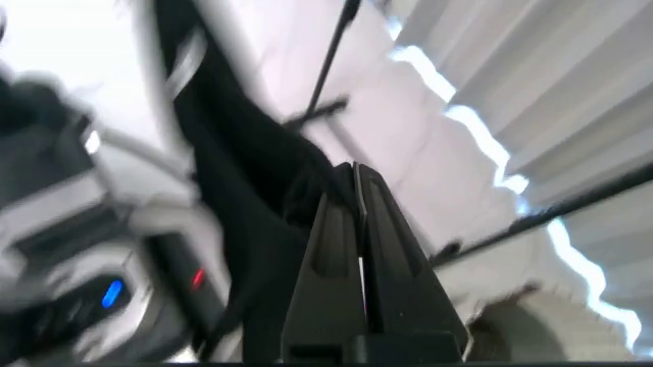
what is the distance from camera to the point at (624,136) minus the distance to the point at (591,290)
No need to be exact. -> -24 cm
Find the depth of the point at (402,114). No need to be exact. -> 148 cm
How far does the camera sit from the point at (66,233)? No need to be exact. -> 47 cm
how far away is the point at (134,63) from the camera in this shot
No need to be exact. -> 119 cm
